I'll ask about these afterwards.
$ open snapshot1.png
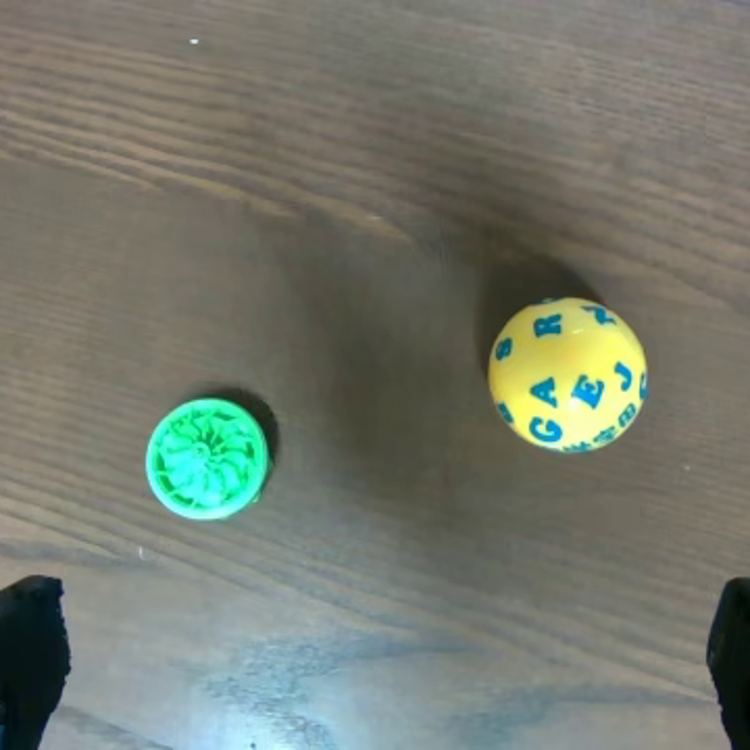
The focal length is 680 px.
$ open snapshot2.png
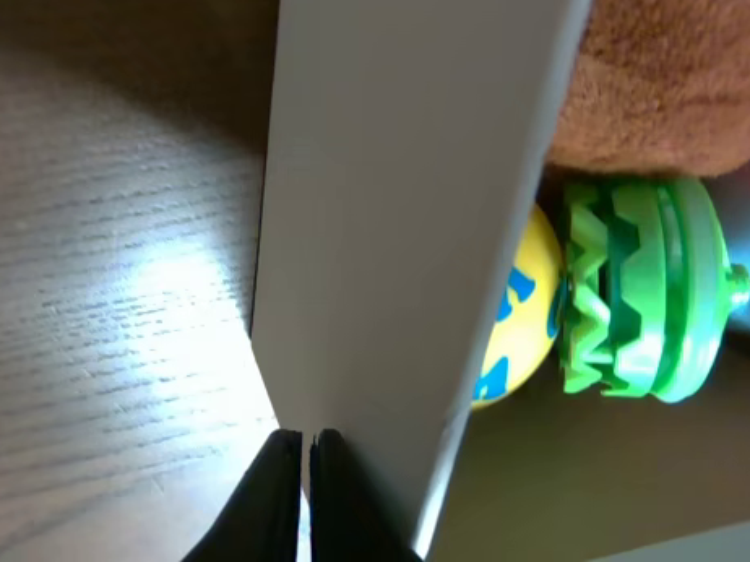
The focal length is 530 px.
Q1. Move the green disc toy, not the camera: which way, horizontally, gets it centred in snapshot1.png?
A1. right

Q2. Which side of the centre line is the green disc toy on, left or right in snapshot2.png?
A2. right

